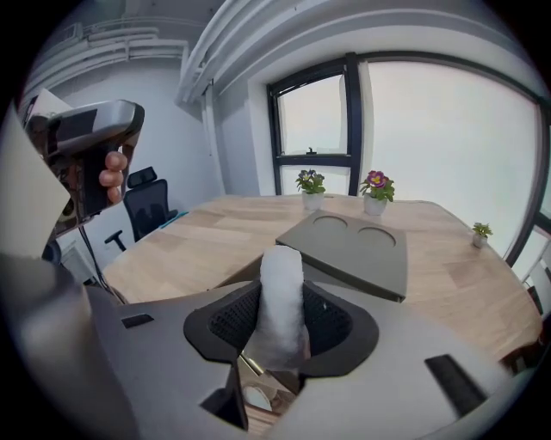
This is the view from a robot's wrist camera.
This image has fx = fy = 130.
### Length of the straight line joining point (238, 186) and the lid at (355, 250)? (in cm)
175.7 centimetres

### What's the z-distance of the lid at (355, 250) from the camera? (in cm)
I'd say 20.9 centimetres.

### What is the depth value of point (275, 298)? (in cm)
9.1 centimetres, roughly.

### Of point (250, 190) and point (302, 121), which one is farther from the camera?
Point (250, 190) is further away.

